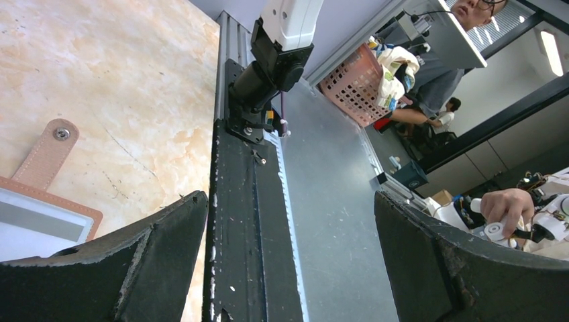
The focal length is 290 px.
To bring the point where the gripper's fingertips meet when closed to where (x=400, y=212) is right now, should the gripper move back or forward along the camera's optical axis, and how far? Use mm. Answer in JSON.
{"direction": "back", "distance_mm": 34}

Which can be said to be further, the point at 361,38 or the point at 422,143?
the point at 422,143

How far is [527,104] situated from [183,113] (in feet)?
15.49

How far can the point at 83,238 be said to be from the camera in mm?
208

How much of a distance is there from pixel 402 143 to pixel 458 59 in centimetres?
469.3

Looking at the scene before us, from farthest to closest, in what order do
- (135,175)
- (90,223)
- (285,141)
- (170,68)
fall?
(285,141) → (170,68) → (135,175) → (90,223)

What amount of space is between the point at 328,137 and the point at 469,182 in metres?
4.27

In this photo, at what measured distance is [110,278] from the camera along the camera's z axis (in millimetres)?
70

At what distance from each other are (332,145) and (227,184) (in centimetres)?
39.0

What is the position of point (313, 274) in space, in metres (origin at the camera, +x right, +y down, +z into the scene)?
(0.032, 0.148, 0.379)

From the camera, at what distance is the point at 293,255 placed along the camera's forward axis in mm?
372

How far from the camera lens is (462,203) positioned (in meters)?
0.87

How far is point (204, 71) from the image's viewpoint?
477 millimetres

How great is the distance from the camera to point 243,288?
292 mm

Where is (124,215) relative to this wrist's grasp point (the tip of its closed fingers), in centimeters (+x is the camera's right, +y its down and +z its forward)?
(-14.2, 2.8, 9.9)

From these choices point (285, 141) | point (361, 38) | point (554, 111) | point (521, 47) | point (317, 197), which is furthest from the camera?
point (521, 47)

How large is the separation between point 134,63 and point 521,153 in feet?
15.93

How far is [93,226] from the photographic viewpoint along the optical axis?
0.22 metres

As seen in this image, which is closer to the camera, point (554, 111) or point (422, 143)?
point (554, 111)

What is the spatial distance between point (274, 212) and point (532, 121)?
4657 mm

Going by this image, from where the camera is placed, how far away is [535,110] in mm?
3669

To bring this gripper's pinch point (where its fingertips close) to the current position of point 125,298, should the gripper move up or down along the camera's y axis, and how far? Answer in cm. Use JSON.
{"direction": "down", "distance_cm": 1.8}

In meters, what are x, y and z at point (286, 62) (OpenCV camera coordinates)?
(-0.003, -0.139, 0.409)

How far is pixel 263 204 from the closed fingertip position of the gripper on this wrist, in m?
0.24

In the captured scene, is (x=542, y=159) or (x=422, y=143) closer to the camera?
(x=542, y=159)

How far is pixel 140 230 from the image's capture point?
0.303 feet

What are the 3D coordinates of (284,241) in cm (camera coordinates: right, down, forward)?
(-0.7, 10.4, 37.2)
